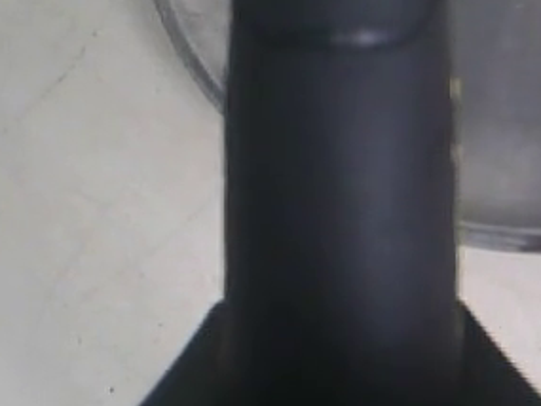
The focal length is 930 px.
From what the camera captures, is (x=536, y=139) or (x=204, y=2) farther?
(x=204, y=2)

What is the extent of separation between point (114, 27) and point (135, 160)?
0.037 m

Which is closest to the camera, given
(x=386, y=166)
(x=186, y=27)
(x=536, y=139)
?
(x=386, y=166)

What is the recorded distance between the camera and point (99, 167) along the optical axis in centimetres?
23.8

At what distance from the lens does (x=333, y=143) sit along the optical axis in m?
0.083

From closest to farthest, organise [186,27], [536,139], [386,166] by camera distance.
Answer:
[386,166]
[536,139]
[186,27]

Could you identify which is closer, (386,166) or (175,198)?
(386,166)

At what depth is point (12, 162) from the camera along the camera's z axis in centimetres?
24.9

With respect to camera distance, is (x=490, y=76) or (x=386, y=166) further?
(x=490, y=76)

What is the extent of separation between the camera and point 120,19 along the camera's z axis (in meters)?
0.242

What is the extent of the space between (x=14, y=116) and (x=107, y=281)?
0.178 ft

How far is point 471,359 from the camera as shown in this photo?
9.7 cm

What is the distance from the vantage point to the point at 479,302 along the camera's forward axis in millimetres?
194

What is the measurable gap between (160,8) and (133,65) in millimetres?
24

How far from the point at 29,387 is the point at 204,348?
14.7cm

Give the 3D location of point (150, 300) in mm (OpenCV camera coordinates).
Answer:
(-28, 23, 226)

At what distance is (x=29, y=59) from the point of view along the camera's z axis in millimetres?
252

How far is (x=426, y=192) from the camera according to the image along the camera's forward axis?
0.087 metres

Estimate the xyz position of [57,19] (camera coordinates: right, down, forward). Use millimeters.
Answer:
(-57, -49, 251)

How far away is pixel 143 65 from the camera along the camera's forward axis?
237 millimetres

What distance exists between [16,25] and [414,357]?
199mm

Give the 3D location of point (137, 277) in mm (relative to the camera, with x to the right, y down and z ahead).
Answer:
(-31, 18, 228)
